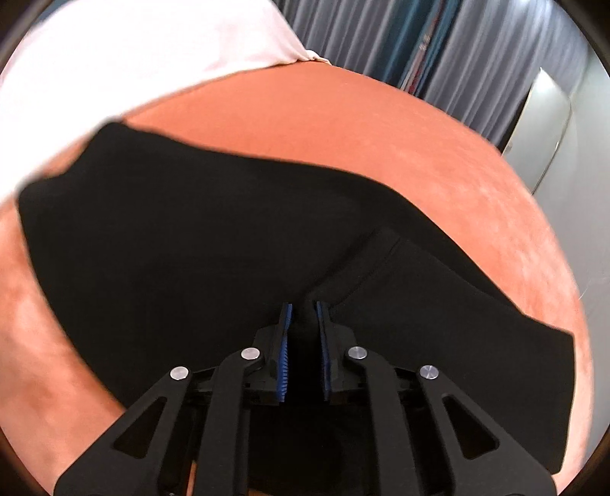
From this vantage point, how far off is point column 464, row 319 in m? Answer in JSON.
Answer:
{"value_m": 0.140}
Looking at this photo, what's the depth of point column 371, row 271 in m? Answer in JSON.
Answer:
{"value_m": 0.153}
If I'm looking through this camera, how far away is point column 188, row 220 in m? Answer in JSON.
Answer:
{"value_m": 0.154}
